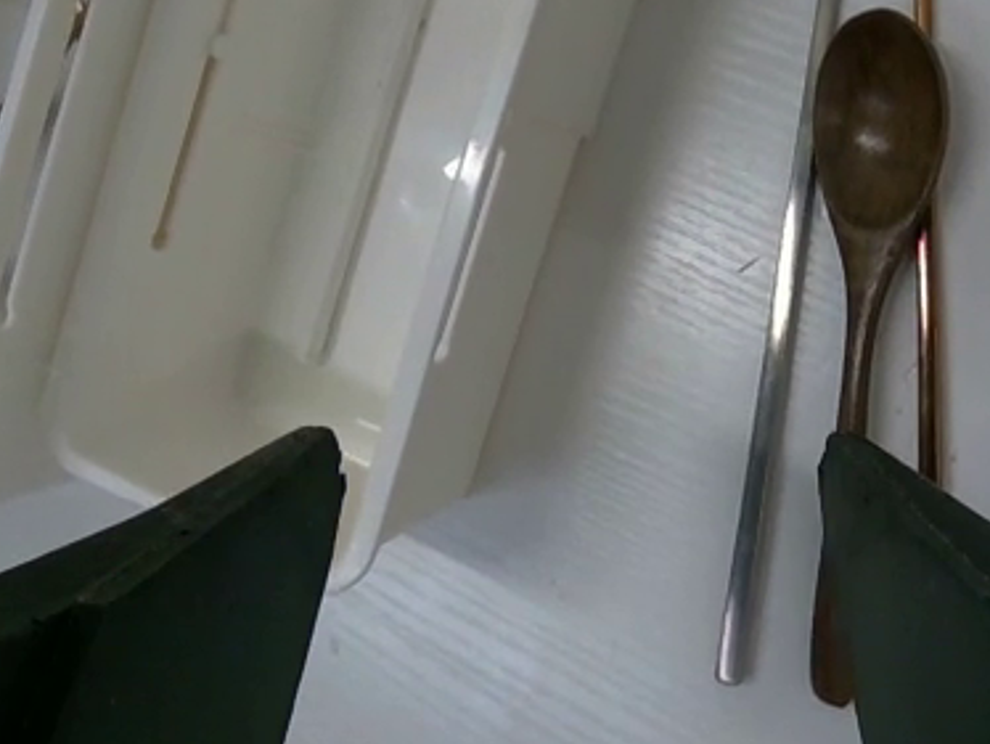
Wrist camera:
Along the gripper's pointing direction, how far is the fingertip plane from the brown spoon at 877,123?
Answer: The approach-axis offset between the TCP and the brown spoon at 877,123 is 10.1 cm.
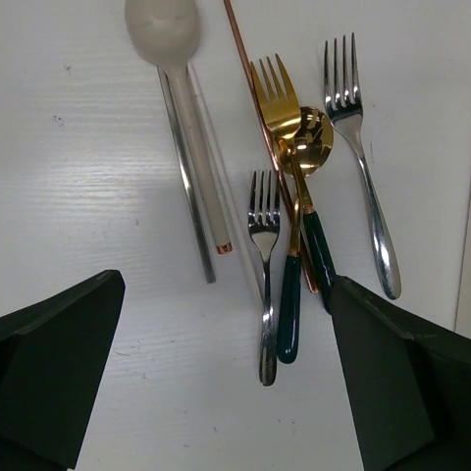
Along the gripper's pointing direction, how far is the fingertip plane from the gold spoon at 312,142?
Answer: The approach-axis offset between the TCP and the gold spoon at 312,142 is 12.4 cm.
